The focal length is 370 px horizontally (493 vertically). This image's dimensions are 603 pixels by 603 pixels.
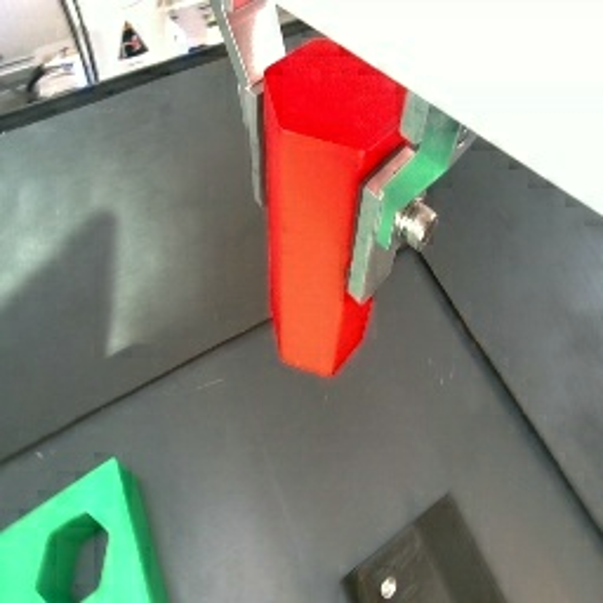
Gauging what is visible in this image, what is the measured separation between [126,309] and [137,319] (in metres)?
0.013

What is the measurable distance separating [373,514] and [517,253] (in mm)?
248

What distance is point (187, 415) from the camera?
37.9 cm

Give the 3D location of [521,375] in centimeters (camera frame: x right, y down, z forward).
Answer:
(23.5, 5.5, 37.8)

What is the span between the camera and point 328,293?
151 mm

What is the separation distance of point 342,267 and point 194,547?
10.90 inches

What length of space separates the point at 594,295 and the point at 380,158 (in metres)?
0.336

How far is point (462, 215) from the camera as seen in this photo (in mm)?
419

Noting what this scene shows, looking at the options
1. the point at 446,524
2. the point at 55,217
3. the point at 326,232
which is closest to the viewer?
the point at 326,232

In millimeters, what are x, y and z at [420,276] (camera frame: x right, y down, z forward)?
(156, -26, 456)

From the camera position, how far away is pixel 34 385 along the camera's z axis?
0.350 meters

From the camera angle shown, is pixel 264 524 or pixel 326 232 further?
pixel 264 524

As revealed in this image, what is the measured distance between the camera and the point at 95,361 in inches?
14.39

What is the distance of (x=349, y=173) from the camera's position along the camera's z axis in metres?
0.115

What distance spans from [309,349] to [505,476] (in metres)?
0.290

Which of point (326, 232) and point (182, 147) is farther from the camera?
point (182, 147)

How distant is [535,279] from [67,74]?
0.646m

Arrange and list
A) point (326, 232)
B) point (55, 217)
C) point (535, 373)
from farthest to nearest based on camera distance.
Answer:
point (535, 373)
point (55, 217)
point (326, 232)

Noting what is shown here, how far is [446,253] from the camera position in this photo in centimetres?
43.8

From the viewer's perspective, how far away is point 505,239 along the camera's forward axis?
38.8 centimetres

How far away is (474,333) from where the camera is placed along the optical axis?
1.353ft

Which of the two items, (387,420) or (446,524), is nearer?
(446,524)

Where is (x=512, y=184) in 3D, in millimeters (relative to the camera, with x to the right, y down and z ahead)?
(225, -93, 378)
